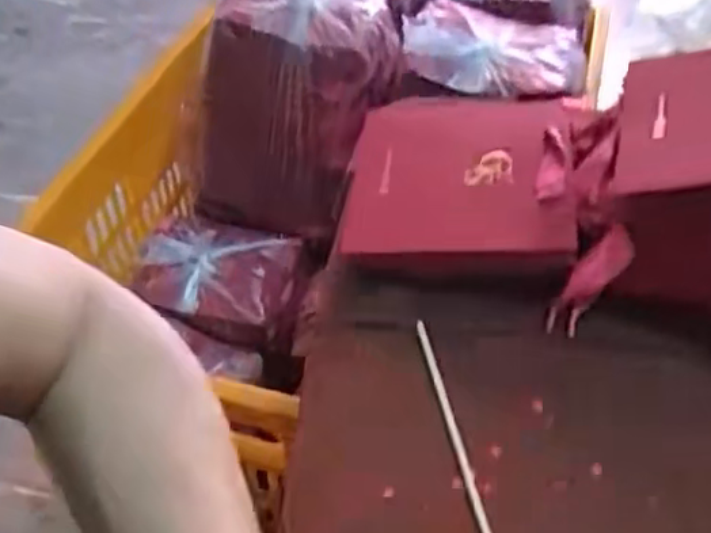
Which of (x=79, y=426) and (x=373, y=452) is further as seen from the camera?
(x=373, y=452)

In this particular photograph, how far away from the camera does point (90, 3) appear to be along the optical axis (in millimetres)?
1890

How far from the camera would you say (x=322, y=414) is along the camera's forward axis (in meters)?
0.448

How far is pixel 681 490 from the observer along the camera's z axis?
1.365ft

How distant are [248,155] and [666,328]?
1.798ft

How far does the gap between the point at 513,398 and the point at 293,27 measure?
477 mm

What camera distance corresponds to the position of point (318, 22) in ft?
2.597

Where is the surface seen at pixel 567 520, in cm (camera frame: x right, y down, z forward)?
(10.2, 12.3, 40.6)

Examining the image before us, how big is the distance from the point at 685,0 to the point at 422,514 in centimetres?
61.2

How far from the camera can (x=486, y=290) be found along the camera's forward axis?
19.59 inches

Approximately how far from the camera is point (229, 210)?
968 millimetres

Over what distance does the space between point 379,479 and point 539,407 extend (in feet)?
0.322

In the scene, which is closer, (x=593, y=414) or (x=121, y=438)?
(x=121, y=438)

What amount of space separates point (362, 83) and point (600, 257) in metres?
0.378

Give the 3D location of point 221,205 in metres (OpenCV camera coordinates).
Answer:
(-0.160, -0.073, 0.968)

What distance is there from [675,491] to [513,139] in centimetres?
23.6

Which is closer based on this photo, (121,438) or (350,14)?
(121,438)

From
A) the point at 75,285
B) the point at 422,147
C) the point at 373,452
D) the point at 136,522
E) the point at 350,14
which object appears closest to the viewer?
the point at 136,522

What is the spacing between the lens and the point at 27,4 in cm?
191.8

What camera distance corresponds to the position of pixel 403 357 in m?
0.474

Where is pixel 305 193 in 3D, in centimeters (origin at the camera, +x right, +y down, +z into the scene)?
(-5.7, -8.3, 91.9)

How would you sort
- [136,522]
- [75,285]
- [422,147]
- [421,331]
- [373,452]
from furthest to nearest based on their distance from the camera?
[422,147] > [421,331] > [373,452] > [75,285] > [136,522]

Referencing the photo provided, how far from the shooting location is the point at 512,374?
46.4 centimetres
